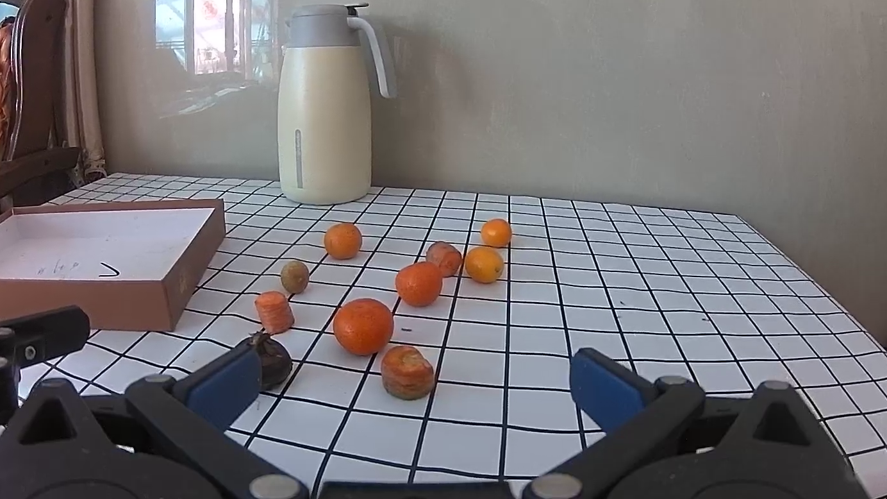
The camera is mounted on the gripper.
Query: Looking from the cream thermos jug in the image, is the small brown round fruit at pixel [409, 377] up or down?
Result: Down.
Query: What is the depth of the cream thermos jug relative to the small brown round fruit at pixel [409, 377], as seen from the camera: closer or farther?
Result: Farther.
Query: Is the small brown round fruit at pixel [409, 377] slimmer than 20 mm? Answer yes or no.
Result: No.
